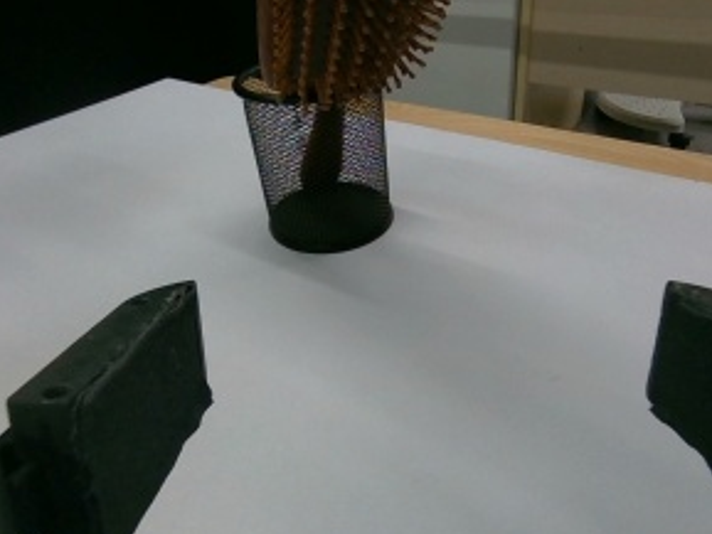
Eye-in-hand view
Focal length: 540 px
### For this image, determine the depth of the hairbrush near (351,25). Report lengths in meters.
From the lens, the hairbrush near (351,25) is about 0.219 m away.

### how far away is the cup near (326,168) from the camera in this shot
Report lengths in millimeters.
The cup near (326,168) has a depth from the camera of 308 mm.

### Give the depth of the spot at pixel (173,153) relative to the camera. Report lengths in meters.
From the viewpoint of this photo, the spot at pixel (173,153) is 0.488 m away.

